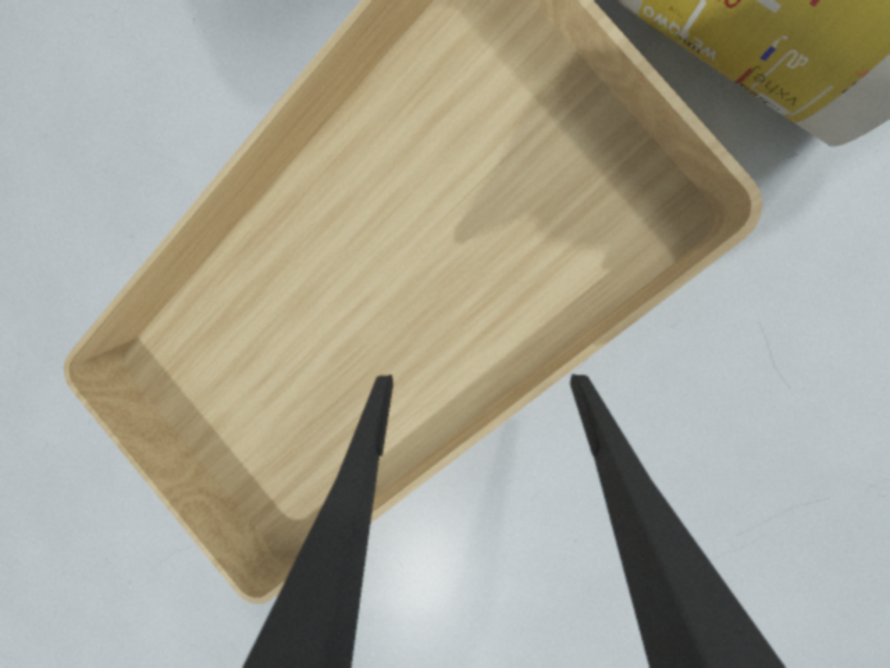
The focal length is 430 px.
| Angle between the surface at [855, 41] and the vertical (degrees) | 49 |
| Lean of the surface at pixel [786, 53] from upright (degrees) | 27 |
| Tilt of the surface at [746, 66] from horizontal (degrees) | 85 |
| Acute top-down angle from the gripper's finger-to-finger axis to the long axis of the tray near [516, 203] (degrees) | 41 |
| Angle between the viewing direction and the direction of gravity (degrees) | 14 |
